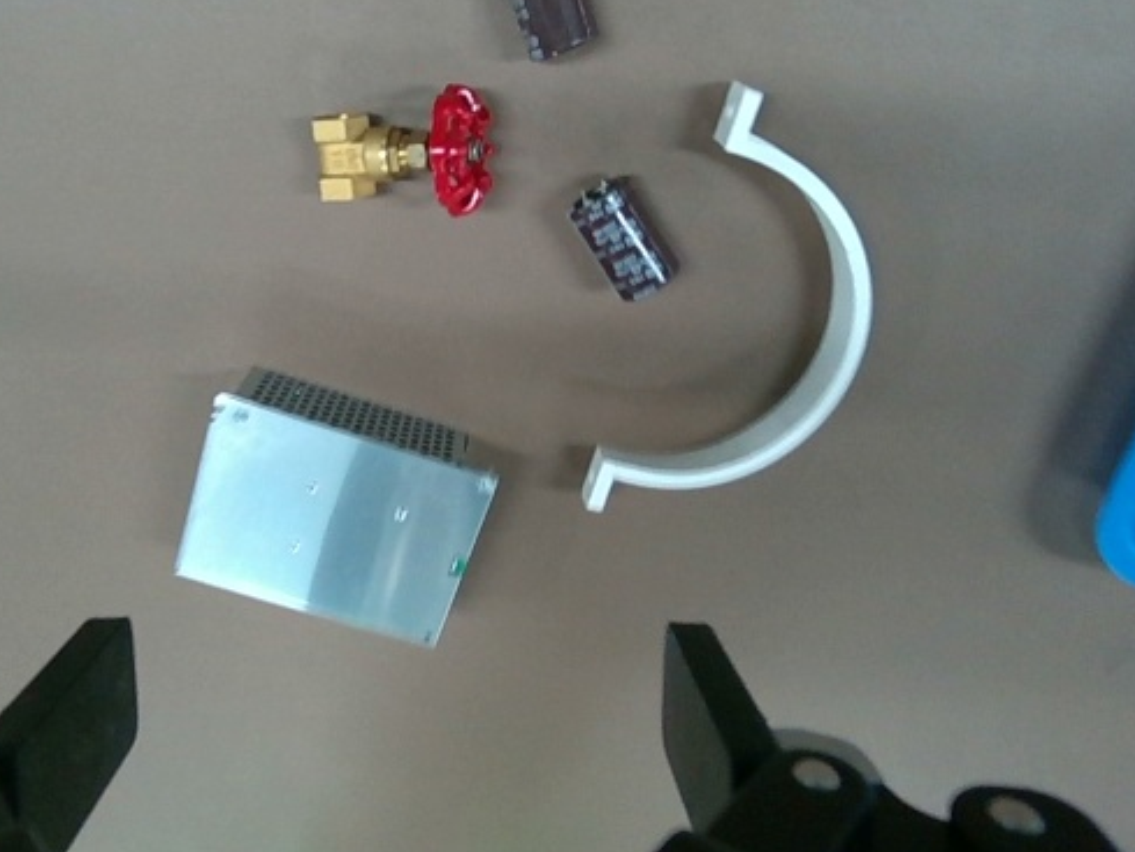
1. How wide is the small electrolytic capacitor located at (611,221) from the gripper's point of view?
That'd be about 27 mm.
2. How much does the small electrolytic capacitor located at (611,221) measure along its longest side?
51 mm or so.
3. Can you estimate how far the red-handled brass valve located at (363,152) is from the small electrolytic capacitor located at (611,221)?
Somewhere around 107 mm.
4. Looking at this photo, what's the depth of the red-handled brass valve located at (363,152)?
Approximately 369 mm.
